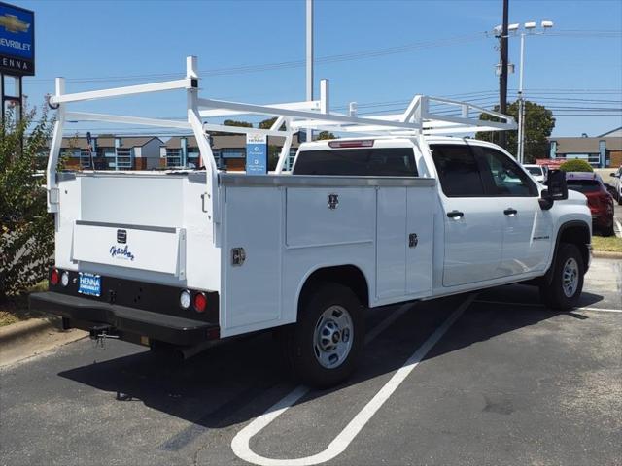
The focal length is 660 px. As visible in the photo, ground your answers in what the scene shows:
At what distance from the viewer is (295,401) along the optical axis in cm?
503

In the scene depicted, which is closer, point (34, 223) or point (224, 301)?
point (224, 301)

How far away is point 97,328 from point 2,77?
717 centimetres

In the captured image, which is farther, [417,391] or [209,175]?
[417,391]

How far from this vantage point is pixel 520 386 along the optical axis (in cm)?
539

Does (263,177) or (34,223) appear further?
(34,223)

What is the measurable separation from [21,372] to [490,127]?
5.46 m

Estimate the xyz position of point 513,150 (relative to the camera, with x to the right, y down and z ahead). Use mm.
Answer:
(20458, -8291, 66188)

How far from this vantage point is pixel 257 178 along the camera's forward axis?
4.51 m

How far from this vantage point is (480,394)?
5.19 meters

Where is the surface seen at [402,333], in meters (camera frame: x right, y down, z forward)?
(1.00, 1.10, 7.16)

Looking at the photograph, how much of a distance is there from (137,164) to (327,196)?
17951mm

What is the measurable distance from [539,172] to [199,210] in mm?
27247

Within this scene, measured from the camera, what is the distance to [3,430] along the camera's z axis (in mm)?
4531

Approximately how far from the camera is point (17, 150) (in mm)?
7203

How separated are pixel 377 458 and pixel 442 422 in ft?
2.50

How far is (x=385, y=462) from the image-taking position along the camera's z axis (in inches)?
157

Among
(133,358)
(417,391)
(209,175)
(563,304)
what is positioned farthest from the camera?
(563,304)

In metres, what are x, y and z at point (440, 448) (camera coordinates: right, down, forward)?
(0.83, 1.38, 4.19)

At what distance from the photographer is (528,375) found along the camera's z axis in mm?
5691

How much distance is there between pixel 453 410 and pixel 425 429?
1.48 ft

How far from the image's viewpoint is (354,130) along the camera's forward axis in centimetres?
767

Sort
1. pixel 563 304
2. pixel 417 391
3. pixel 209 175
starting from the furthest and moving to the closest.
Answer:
pixel 563 304
pixel 417 391
pixel 209 175
